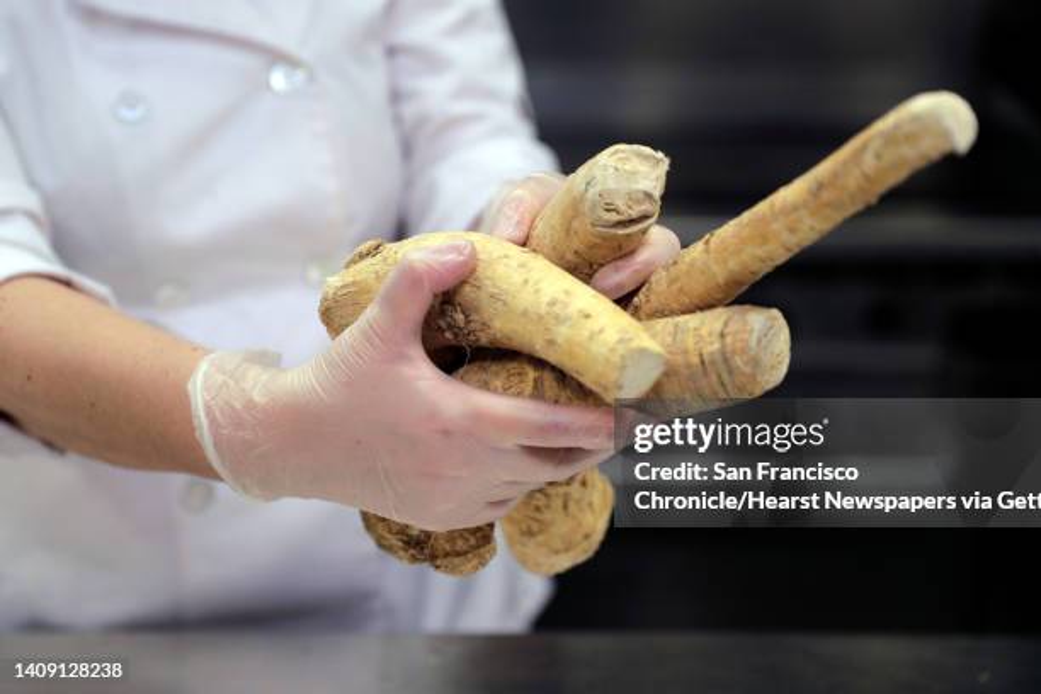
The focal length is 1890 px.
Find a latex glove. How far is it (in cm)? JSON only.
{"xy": [386, 419], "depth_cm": 81.6}
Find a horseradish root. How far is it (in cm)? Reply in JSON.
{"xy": [579, 250], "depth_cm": 82.5}
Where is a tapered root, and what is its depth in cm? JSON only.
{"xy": [810, 204], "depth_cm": 73.9}
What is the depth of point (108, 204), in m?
1.00
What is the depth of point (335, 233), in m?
1.06
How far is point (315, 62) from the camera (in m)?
1.05
